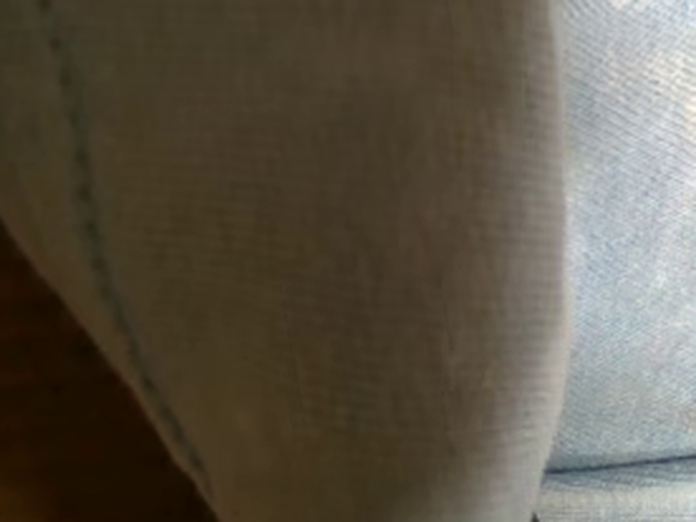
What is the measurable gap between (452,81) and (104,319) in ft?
0.149

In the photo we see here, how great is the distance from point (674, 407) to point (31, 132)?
8.0cm

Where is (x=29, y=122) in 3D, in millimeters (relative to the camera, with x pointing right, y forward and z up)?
(-32, 88, 14)

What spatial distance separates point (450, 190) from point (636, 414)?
1.49 inches

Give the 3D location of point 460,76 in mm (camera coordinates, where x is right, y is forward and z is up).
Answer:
(12, 85, 19)

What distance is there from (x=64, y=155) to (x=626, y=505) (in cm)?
7.8

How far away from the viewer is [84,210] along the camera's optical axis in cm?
9.0

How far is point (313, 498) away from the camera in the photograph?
92 millimetres

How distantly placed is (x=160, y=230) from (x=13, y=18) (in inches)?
1.00

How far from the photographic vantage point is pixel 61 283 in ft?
0.302

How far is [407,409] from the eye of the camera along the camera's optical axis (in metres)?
0.089

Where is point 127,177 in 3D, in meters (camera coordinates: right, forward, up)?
(-0.023, 0.089, 0.009)

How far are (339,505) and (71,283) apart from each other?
3.8cm

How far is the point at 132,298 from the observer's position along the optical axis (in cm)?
9.2

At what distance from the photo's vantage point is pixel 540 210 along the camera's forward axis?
3.50 inches

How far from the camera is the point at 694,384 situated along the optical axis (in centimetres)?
9.6

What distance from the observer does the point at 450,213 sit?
8.7 cm

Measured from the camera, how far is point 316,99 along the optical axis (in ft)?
0.280
